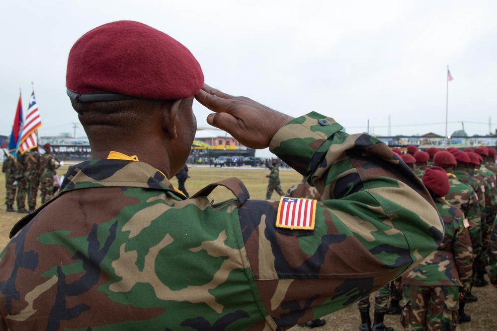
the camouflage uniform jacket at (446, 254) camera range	14.9 ft
